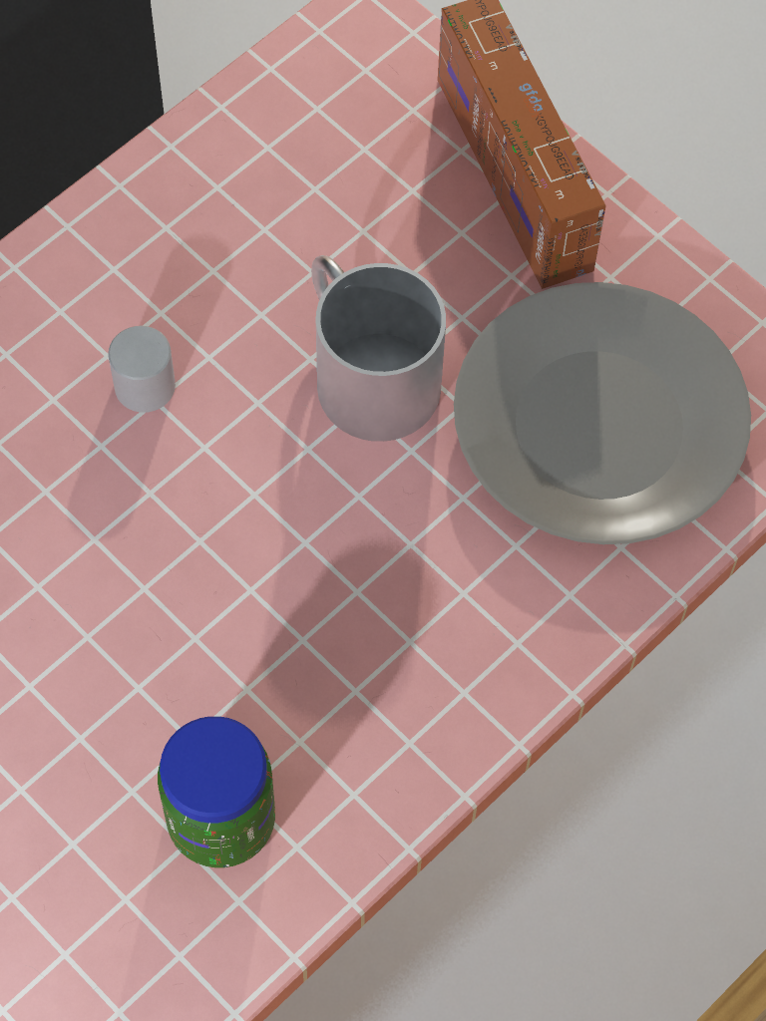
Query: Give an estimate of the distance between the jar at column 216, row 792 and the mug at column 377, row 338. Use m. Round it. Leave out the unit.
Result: 0.4
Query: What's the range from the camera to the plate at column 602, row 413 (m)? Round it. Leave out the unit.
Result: 1.6
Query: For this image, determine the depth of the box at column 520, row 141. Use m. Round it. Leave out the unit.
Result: 1.6
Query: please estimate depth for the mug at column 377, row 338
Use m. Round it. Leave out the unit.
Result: 1.6
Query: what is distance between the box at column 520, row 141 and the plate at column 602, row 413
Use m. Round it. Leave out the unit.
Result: 0.2
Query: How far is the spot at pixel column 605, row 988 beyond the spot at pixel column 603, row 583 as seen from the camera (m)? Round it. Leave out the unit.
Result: 0.5
